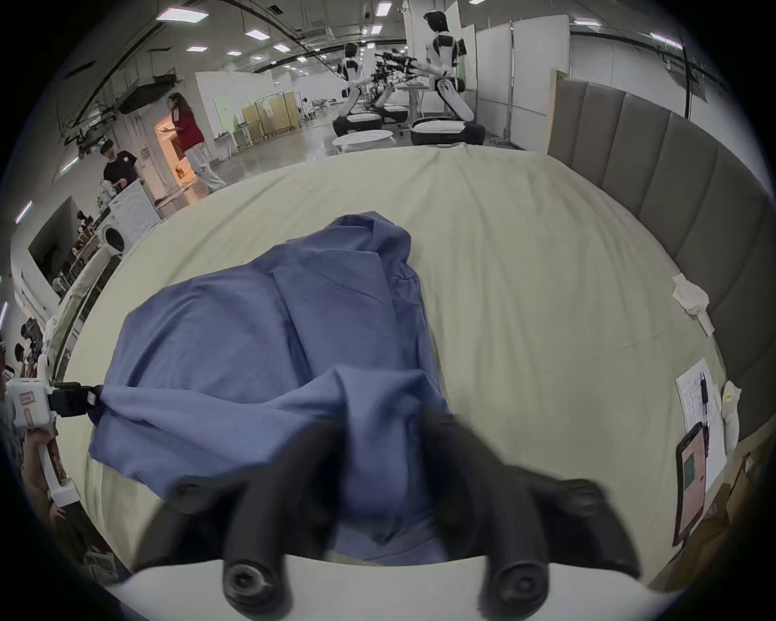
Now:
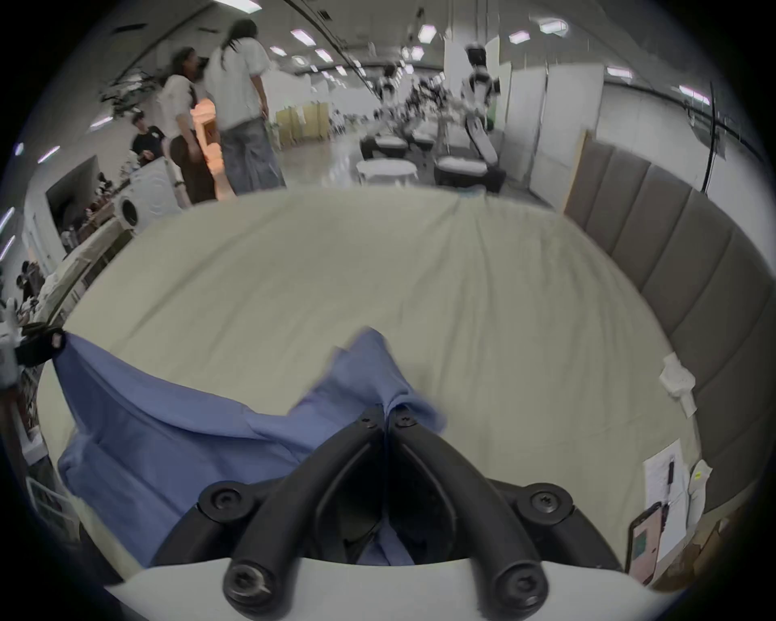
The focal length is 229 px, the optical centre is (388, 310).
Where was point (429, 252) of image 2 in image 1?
[417, 196]
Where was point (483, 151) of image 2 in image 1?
[459, 111]
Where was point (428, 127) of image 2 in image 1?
[398, 97]
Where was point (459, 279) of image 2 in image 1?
[451, 214]
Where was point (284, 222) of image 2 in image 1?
[267, 199]
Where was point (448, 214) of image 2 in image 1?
[429, 164]
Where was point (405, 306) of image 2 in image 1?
hidden
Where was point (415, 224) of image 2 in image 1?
[398, 176]
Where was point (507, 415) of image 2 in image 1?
[528, 333]
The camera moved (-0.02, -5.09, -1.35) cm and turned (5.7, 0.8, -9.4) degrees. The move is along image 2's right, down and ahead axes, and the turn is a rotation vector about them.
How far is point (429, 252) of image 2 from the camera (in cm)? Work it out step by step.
In image 1: (417, 196)
Lens distortion: too large to triangulate
Estimated depth ≈ 42.5 cm
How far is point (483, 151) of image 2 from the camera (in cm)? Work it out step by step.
In image 1: (459, 111)
Lens distortion: too large to triangulate
Estimated depth ≈ 172.1 cm
